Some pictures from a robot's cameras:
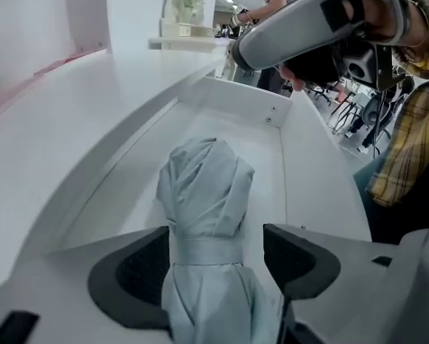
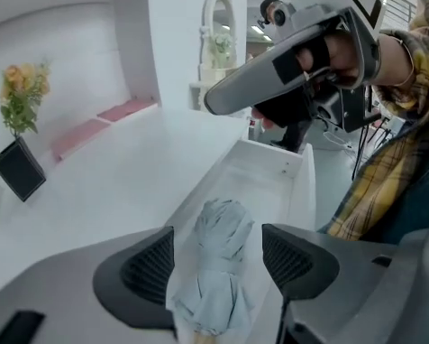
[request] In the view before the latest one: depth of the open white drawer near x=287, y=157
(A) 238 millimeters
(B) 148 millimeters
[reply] (A) 238 millimeters
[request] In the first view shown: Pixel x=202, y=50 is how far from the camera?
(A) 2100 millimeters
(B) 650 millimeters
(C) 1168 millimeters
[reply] (B) 650 millimeters
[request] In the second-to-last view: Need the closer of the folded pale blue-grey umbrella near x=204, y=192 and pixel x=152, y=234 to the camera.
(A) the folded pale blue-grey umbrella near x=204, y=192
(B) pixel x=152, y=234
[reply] (B) pixel x=152, y=234
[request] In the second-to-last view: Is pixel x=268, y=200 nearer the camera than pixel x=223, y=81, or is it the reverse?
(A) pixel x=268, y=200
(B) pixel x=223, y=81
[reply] (A) pixel x=268, y=200
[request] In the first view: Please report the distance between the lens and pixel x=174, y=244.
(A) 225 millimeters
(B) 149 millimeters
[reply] (B) 149 millimeters
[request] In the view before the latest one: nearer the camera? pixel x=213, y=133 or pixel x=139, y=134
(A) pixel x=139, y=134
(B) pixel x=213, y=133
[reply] (A) pixel x=139, y=134
